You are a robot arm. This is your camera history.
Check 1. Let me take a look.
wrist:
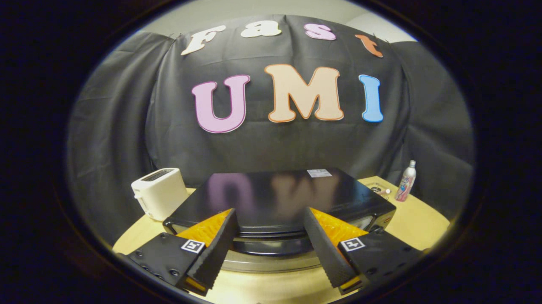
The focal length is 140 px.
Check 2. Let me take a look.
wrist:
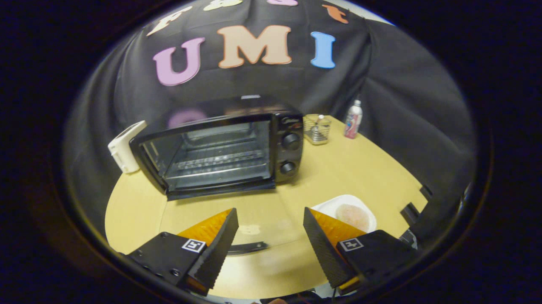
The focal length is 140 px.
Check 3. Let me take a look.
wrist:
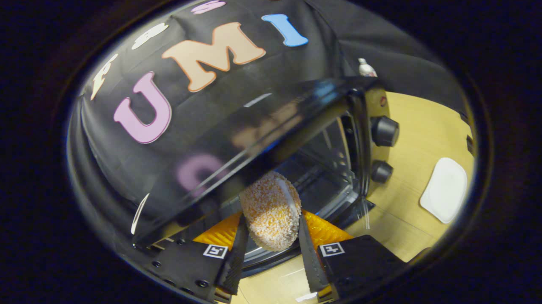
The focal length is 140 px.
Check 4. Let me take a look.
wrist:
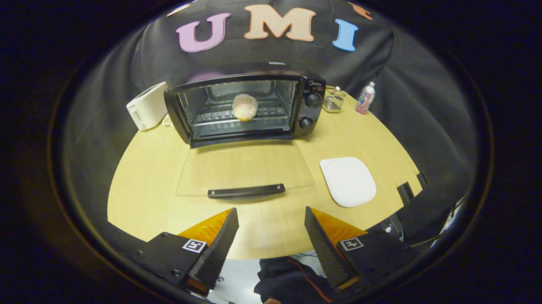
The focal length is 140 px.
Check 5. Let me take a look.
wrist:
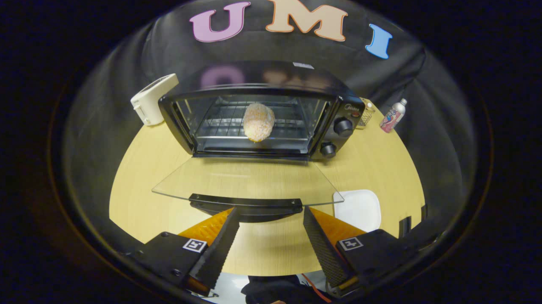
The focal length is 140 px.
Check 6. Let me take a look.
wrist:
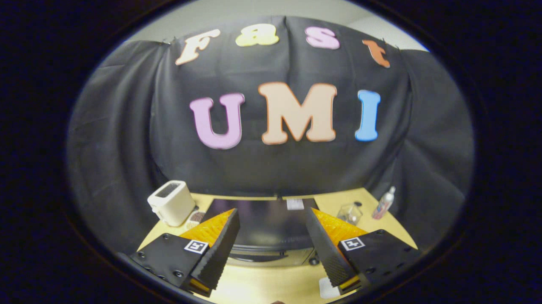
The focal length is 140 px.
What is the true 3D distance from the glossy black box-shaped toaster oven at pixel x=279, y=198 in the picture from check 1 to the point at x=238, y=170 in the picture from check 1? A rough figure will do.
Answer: The distance from the glossy black box-shaped toaster oven at pixel x=279, y=198 in the picture from check 1 to the point at x=238, y=170 in the picture from check 1 is 477 millimetres.
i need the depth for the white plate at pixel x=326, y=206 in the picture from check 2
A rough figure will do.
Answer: Judging by eye, the white plate at pixel x=326, y=206 in the picture from check 2 is 262 millimetres from the camera.
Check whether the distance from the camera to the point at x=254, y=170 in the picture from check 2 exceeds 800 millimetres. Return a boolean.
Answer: false
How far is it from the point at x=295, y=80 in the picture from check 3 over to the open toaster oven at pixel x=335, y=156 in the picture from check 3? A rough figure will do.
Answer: From the point at x=295, y=80 in the picture from check 3 to the open toaster oven at pixel x=335, y=156 in the picture from check 3 it is 547 millimetres.
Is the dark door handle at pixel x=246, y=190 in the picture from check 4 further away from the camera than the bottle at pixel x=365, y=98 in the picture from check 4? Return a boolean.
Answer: false
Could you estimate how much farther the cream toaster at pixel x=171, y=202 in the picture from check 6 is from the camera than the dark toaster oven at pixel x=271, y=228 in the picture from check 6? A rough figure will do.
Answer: The cream toaster at pixel x=171, y=202 in the picture from check 6 sits deeper in the scene than the dark toaster oven at pixel x=271, y=228 in the picture from check 6, by 142 millimetres.
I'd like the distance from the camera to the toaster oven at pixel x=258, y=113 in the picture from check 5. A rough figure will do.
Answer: The toaster oven at pixel x=258, y=113 in the picture from check 5 is at a depth of 249 millimetres.
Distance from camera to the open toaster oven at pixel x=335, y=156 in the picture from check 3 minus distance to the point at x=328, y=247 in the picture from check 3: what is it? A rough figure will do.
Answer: The depth gap between the point at x=328, y=247 in the picture from check 3 and the farther open toaster oven at pixel x=335, y=156 in the picture from check 3 is 112 millimetres.
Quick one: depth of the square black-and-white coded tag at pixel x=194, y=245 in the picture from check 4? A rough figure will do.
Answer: The camera sees the square black-and-white coded tag at pixel x=194, y=245 in the picture from check 4 at a depth of 57 millimetres.
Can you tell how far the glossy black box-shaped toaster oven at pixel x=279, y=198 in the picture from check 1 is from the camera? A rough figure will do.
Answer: Looking through the camera, the glossy black box-shaped toaster oven at pixel x=279, y=198 in the picture from check 1 is about 199 millimetres away.
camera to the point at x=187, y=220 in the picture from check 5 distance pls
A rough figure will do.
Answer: Judging by eye, the point at x=187, y=220 in the picture from check 5 is 215 millimetres from the camera.
